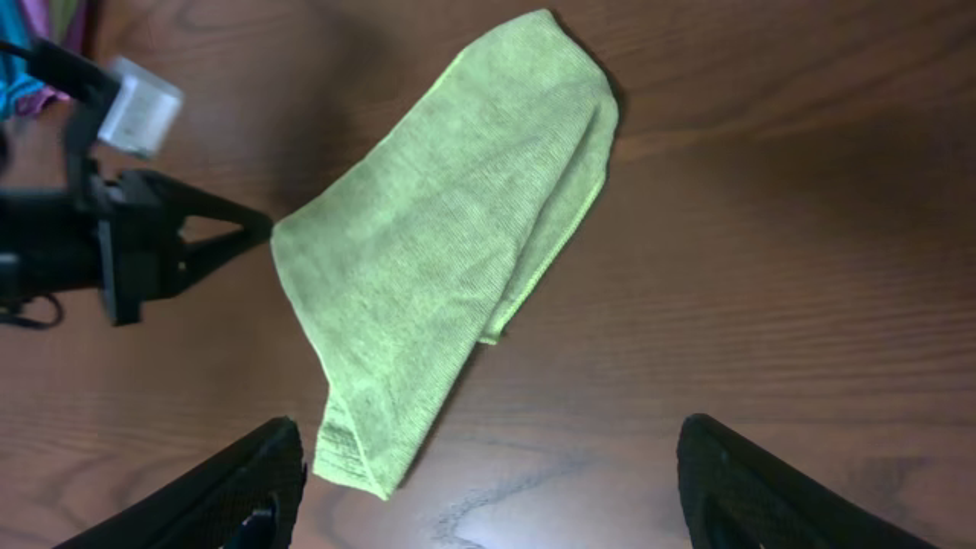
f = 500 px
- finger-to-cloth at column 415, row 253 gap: 257 mm
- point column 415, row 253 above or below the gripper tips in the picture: above
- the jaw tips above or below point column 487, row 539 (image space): above
